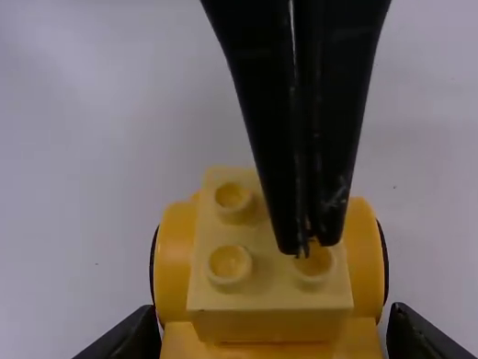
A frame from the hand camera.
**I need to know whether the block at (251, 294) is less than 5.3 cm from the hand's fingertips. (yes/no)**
Yes

